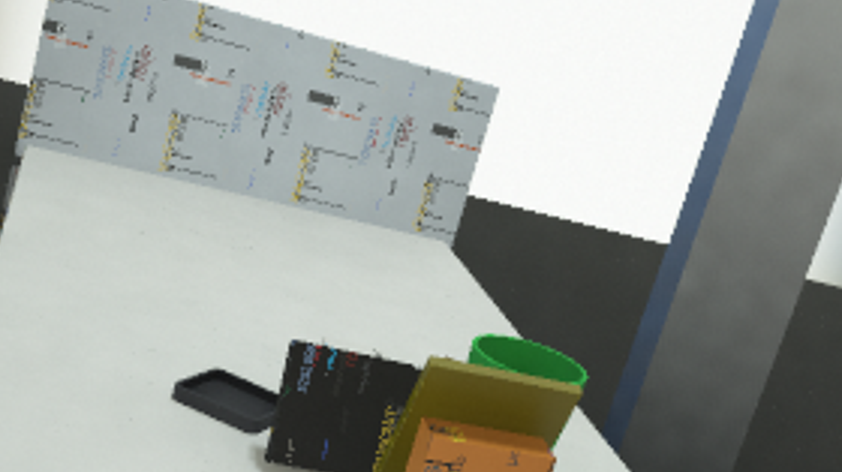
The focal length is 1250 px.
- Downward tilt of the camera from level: 13°
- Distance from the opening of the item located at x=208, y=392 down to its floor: 8 millimeters
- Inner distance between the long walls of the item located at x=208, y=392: 56 millimeters
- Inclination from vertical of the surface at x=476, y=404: 21°
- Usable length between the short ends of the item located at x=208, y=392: 68 millimeters
